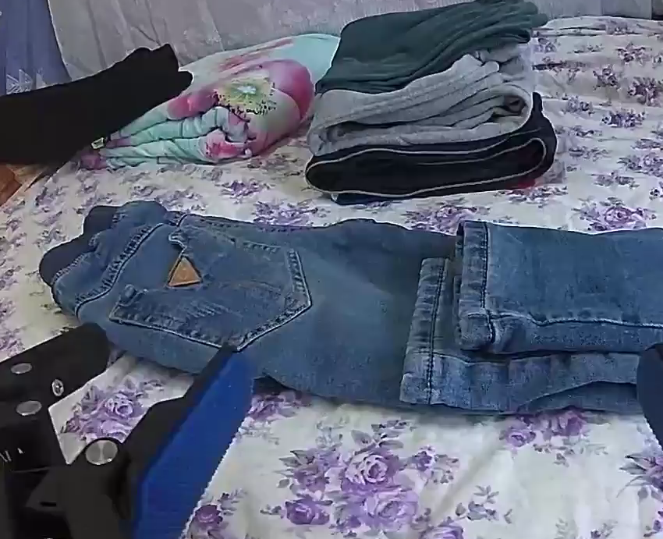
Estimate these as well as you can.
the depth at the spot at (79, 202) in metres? Around 0.64m
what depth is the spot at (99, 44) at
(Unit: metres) Around 1.11m
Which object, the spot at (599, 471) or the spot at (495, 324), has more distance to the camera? The spot at (495, 324)
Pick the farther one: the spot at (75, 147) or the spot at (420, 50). The spot at (75, 147)
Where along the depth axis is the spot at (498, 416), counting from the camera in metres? Around 0.22m
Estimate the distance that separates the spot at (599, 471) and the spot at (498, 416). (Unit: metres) Around 0.06m
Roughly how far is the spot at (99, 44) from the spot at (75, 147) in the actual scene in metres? Around 0.53m
